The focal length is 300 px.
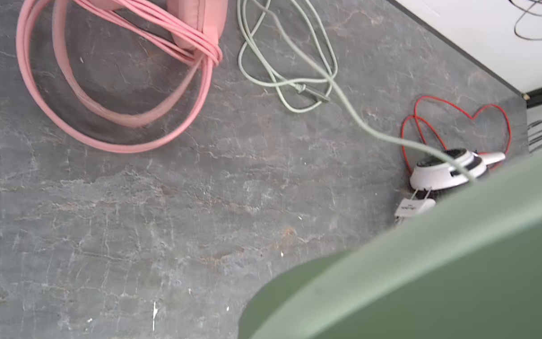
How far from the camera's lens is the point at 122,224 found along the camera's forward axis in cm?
29.2

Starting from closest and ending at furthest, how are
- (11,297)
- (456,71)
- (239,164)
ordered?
(11,297)
(239,164)
(456,71)

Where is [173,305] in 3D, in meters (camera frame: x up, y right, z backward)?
(-0.135, -0.104, -0.302)

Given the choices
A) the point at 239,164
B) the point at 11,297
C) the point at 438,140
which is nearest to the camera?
the point at 11,297

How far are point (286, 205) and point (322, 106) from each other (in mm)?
155

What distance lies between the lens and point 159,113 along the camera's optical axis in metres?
0.300

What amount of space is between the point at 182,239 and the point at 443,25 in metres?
0.680

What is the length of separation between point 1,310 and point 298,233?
1.042 ft

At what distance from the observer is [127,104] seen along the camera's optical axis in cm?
31.8

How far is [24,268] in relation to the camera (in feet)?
0.795

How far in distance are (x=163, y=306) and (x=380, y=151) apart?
0.393 m

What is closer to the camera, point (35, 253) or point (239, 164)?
point (35, 253)

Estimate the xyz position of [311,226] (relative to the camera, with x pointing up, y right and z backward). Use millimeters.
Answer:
(-73, 53, -413)

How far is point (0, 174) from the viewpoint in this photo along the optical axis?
24.7cm

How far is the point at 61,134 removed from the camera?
279 millimetres

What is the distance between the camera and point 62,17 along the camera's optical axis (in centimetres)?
26.3

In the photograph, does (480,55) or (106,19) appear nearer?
(106,19)

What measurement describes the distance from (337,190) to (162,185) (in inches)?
9.82

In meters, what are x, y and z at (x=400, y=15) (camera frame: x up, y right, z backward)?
(0.265, 0.236, -0.605)

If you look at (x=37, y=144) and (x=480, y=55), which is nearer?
(x=37, y=144)

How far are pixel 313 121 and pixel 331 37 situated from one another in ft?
0.473

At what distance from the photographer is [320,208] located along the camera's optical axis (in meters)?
0.427

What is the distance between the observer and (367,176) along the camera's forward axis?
484 mm
